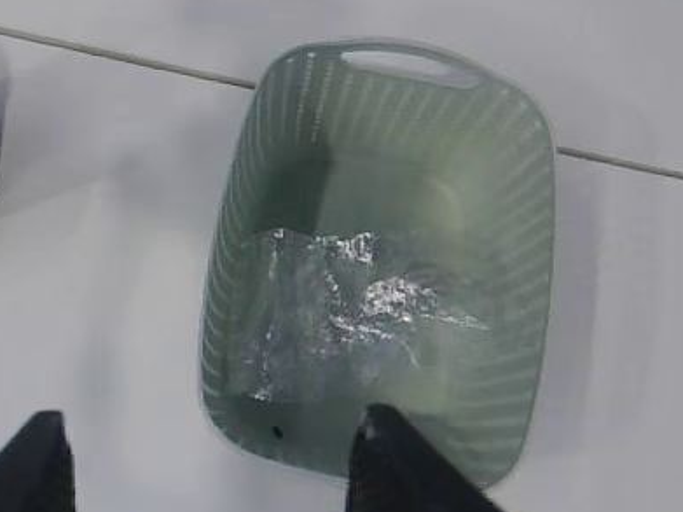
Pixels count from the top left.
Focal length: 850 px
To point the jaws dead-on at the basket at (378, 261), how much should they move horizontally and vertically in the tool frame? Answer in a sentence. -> The gripper should go 0.093 meters to the right and 0.114 meters down.
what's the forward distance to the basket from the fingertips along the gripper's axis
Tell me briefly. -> 0.300 meters or so.
